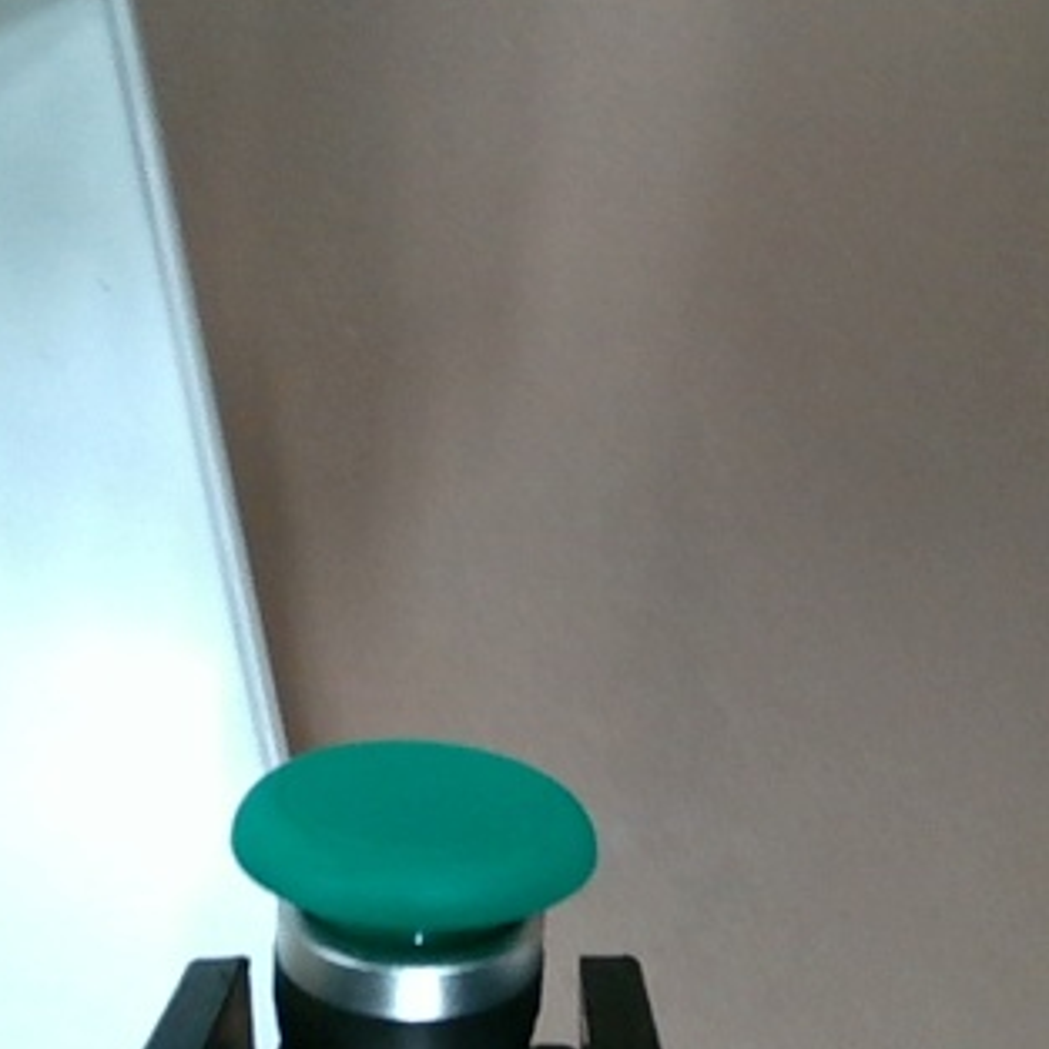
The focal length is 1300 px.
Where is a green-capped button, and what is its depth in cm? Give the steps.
Pixel: (373, 832)
Opposite edges: (232, 836), (591, 836)
Size in the image = 591 - 232 = 359 px
Actual size ≈ 3.7 cm
Depth = focal length · actual size / size in the image = 1300 · 3.7 / 359 = 13.4 cm
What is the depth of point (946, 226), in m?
0.331
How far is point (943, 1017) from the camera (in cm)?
35.6
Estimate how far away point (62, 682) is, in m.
0.270
